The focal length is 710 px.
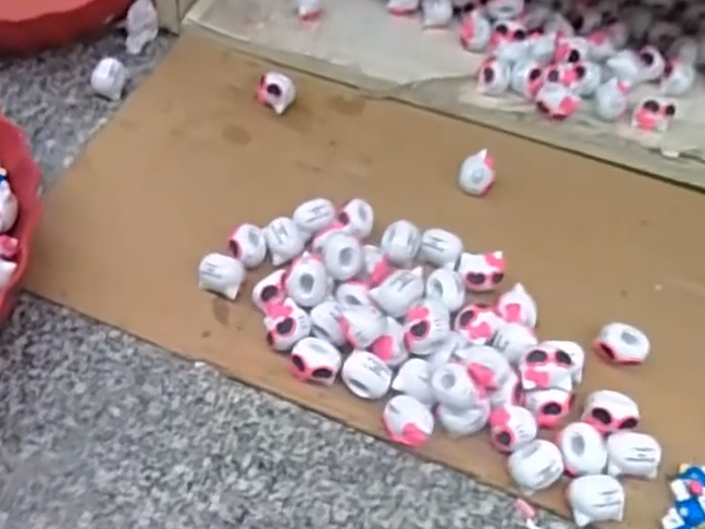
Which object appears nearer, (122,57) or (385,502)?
(385,502)

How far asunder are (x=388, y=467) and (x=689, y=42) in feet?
1.318

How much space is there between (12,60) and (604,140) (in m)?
0.417

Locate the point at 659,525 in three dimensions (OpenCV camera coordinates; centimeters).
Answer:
(15.2, 12.9, 36.2)

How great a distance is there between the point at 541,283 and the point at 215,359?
202 millimetres

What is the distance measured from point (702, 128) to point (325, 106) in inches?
10.32

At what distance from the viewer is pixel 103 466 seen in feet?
1.144

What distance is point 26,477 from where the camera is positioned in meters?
0.341

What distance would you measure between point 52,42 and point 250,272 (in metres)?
0.233

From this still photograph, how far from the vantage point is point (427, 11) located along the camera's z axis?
0.552 metres

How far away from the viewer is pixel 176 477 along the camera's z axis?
35.1 centimetres

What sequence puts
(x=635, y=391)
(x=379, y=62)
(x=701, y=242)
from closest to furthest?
(x=635, y=391)
(x=701, y=242)
(x=379, y=62)

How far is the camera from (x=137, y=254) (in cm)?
41.8

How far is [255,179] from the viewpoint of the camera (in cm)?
46.3

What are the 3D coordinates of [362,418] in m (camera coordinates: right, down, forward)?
(0.005, 0.081, 0.377)

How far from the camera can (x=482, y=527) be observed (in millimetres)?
358

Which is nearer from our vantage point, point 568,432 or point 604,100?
point 568,432

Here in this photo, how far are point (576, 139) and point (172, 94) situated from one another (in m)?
0.280

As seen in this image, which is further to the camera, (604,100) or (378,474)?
(604,100)

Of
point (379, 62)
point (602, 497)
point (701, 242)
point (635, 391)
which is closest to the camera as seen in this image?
point (602, 497)

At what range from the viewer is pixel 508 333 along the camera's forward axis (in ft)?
1.283

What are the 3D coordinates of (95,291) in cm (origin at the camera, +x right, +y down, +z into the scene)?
(-14.7, 1.5, 40.0)

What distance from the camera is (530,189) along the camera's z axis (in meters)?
0.481
